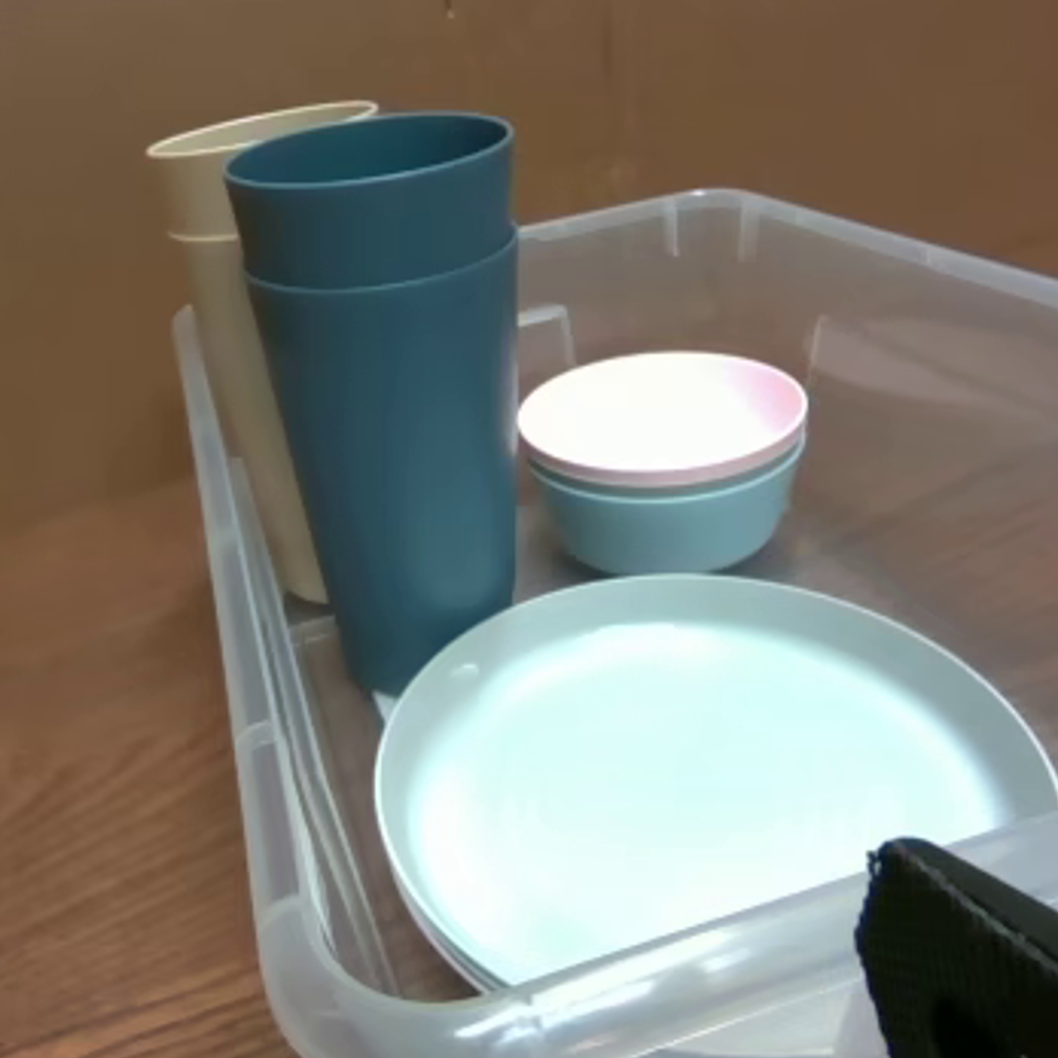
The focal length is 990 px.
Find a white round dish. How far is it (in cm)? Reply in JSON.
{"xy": [675, 416], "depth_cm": 41.4}
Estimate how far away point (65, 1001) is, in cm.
29.5
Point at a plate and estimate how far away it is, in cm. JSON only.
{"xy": [669, 742], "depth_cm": 32.4}
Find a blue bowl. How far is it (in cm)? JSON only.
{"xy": [641, 532], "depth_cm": 38.8}
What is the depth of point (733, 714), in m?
0.330
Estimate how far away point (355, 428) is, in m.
0.314
